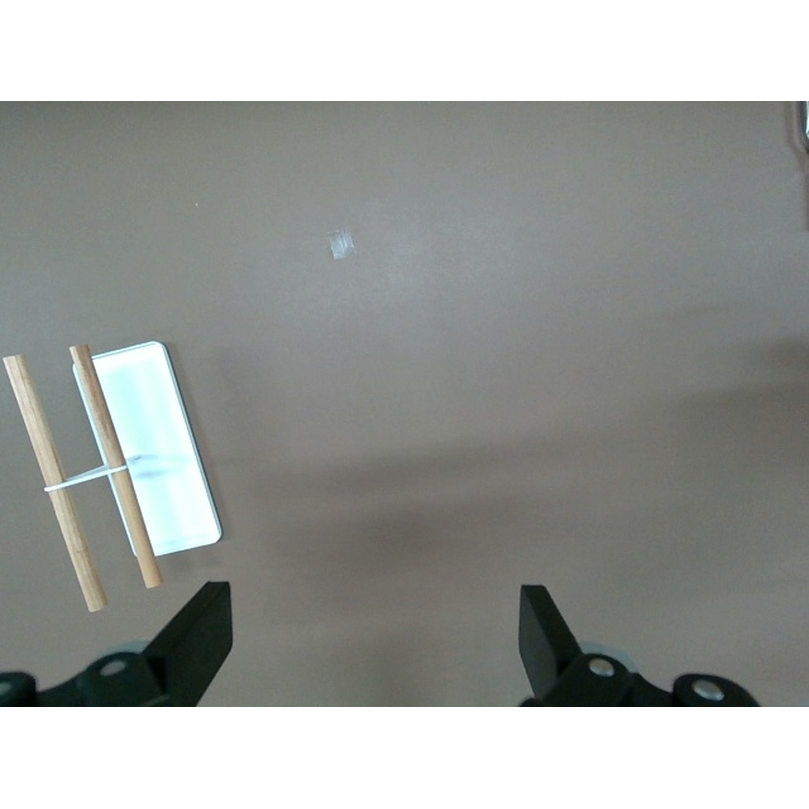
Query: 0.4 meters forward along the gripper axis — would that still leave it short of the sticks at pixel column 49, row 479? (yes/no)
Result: No.
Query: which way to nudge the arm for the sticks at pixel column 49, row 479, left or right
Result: Left.
